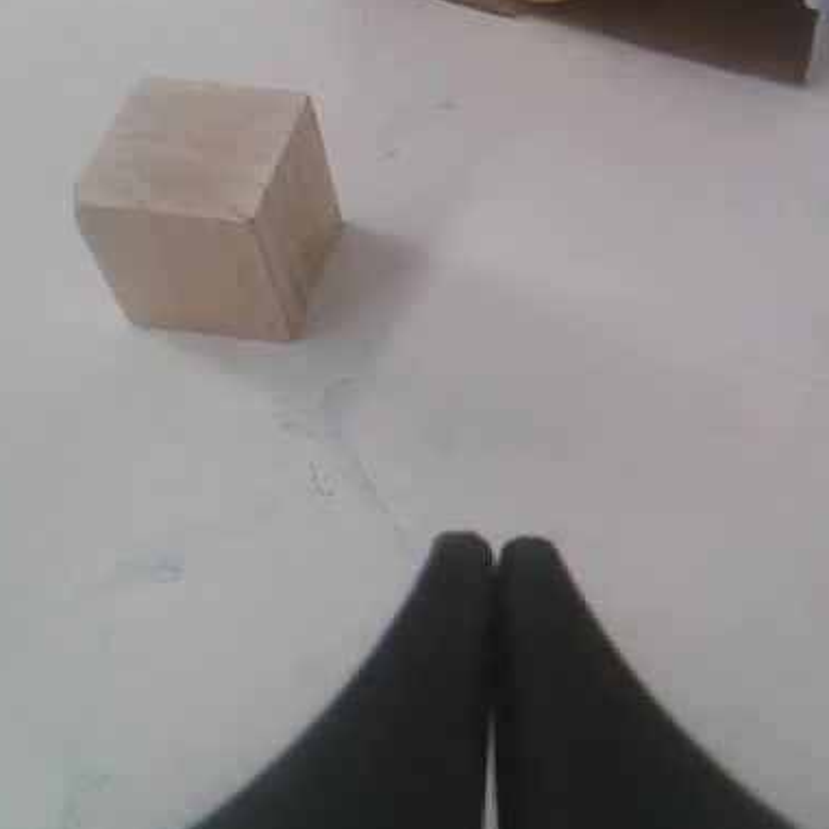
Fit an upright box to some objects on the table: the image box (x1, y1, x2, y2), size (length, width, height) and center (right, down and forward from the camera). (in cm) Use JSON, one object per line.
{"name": "wooden block", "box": [74, 81, 342, 342], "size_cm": [6.2, 6.0, 6.6], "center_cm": [-6.6, -6.6, 37.3]}

